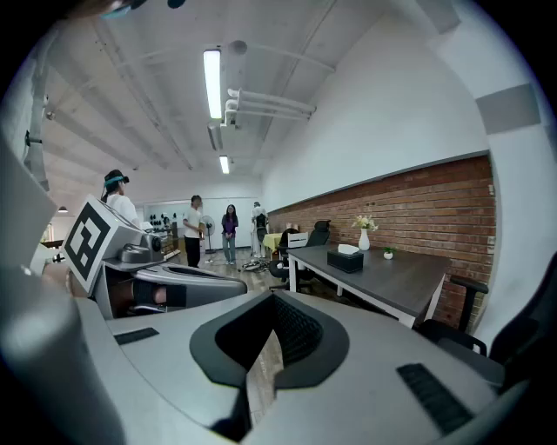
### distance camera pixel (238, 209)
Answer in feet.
It's about 16.0 feet away.

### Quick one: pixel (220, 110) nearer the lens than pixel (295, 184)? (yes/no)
yes

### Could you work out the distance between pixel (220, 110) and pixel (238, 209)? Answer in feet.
Just about 11.7 feet.

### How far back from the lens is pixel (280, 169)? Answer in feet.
It's 10.6 feet away.

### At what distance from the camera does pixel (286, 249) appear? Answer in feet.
Looks like 6.5 feet.

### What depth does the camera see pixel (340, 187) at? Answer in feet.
Depth: 4.7 feet.

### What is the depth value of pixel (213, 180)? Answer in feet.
The camera is 15.4 feet from pixel (213, 180).

